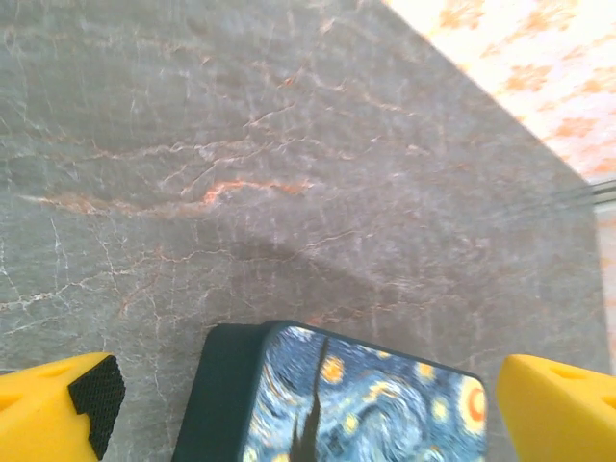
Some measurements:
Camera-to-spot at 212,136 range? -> Roughly 25.1 centimetres.
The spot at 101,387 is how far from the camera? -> 8.6 centimetres from the camera.
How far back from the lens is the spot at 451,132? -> The depth is 42.4 centimetres.
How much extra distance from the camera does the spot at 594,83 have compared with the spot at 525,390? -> 39.5 centimetres farther.
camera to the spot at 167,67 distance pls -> About 24.2 centimetres from the camera.
